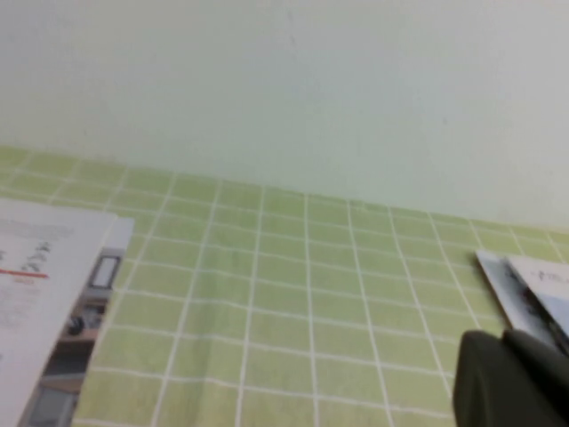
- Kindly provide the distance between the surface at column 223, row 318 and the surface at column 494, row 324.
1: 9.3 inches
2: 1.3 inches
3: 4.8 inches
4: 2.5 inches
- 1: 9.3 inches
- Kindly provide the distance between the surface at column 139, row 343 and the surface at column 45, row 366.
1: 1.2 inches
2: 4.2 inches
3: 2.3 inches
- 3: 2.3 inches
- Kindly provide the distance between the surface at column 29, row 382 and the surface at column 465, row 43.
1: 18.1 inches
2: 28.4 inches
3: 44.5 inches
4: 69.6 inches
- 1: 18.1 inches
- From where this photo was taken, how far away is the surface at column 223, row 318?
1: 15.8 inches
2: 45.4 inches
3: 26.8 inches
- 1: 15.8 inches
